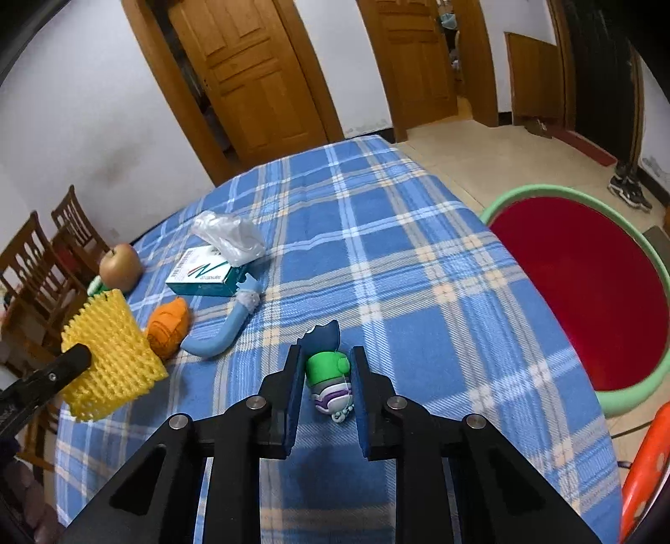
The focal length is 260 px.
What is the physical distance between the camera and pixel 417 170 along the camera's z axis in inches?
9.77

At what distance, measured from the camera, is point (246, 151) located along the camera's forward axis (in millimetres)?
1877

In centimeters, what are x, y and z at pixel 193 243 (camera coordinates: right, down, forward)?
(-17.2, -5.5, 29.4)

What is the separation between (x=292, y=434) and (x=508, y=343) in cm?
11.9

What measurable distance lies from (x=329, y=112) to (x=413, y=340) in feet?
5.73

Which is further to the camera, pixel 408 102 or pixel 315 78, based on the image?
pixel 408 102

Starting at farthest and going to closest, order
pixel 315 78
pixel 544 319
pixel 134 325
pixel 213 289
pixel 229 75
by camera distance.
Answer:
pixel 229 75 > pixel 315 78 > pixel 213 289 > pixel 134 325 > pixel 544 319

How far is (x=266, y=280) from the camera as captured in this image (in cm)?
20.3

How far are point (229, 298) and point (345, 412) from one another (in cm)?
13.9

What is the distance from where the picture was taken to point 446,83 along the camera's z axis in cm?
158.1

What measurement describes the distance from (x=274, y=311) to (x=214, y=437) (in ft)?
0.39

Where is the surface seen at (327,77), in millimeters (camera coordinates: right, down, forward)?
(-14, -1305, 1226)

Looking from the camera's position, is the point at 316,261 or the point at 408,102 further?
the point at 408,102

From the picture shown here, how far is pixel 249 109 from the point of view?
1576mm

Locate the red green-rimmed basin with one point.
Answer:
(586, 288)

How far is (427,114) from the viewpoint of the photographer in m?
1.73

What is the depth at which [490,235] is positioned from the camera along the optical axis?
0.17m

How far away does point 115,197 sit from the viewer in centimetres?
147.3
